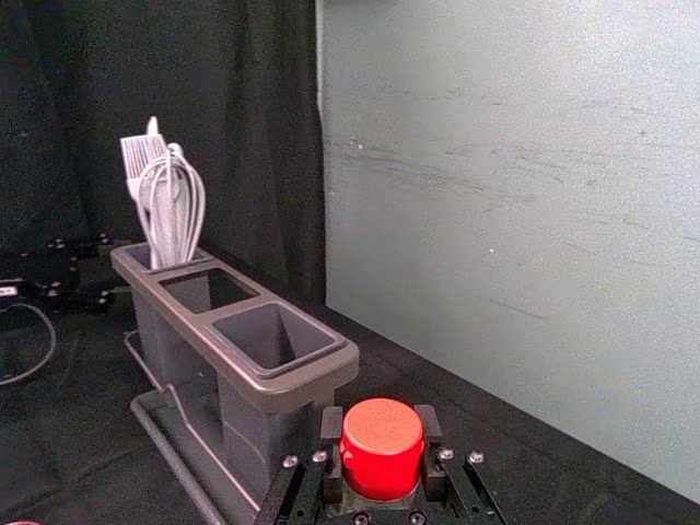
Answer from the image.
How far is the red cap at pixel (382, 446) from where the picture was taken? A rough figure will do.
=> ~133 millimetres
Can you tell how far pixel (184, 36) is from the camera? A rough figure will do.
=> ~802 millimetres
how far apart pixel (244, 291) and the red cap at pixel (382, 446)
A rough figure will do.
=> ~181 millimetres
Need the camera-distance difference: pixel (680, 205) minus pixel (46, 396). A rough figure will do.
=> ~111 millimetres
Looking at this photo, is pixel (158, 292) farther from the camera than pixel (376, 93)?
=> Nope
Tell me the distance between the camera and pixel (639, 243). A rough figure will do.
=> ~569 millimetres
